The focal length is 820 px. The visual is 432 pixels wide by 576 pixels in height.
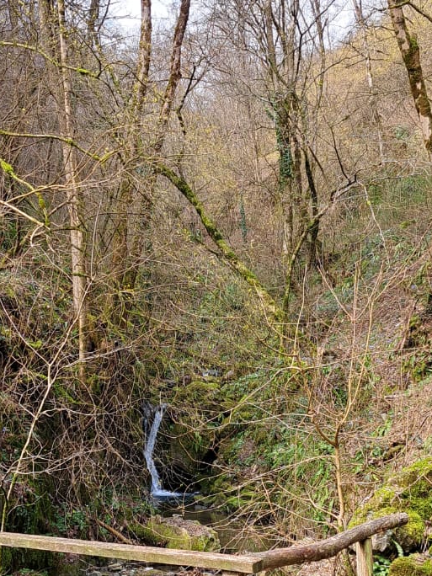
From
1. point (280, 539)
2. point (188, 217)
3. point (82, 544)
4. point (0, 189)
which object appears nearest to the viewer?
point (82, 544)

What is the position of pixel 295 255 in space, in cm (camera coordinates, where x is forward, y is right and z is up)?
(1659, 158, 62)

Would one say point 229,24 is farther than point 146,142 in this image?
Yes

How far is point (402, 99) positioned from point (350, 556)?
1429 centimetres

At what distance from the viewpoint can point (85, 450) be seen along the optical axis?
11.3m

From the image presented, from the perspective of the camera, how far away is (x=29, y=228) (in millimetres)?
12191

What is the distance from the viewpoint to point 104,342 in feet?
40.6

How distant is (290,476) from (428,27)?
11528 millimetres

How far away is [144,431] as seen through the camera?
14071mm

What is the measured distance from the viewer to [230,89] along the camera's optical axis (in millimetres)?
20984

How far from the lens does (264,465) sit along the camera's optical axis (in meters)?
13.3

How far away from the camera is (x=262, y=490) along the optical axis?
1085 cm

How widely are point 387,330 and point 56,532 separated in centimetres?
701

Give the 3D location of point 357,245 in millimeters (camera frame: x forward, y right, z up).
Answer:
(18781, 3187, 930)

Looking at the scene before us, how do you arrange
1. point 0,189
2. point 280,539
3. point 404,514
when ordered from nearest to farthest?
point 404,514 → point 280,539 → point 0,189

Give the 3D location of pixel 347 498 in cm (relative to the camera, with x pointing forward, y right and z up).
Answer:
(863, 141, -225)

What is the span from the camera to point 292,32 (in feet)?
56.7

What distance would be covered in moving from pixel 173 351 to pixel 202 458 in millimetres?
2945

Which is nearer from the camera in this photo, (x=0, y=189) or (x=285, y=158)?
(x=0, y=189)

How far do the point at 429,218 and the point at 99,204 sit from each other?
6994mm

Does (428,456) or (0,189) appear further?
(0,189)

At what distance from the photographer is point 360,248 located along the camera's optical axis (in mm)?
17411

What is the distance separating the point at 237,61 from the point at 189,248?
7.84 m
